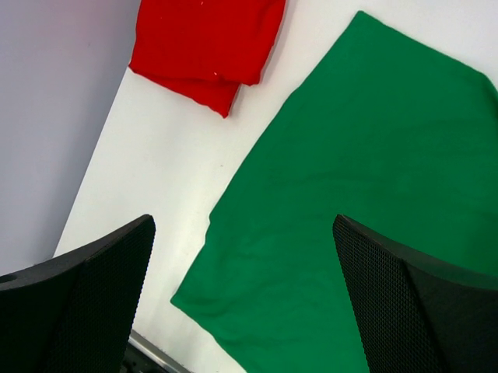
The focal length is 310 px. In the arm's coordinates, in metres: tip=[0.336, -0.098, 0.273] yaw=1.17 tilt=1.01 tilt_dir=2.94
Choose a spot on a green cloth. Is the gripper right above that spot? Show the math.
Green cloth: at (384, 141)
Going straight down, the gripper lands at: (306, 222)
Gap right in the picture: about 0.098 m
Gap up in the picture: about 0.097 m
Picture right, in the arm's axes = (cos(yaw), sin(yaw)) = (cos(1.17), sin(1.17)) = (0.390, 0.921)
Picture up, in the arm's axes = (-sin(yaw), cos(yaw)) = (-0.921, 0.390)
Move = gap right * picture right + gap up * picture up = 0.098 * (0.390, 0.921) + 0.097 * (-0.921, 0.390) = (-0.051, 0.128) m
Target = tip + move = (0.336, -0.098) + (-0.051, 0.128) = (0.285, 0.030) m
Length of the move = sqrt((-0.051)^2 + 0.128^2) = 0.138 m
Lined up (within 0.02 m)? 0.138 >= 0.02, so no
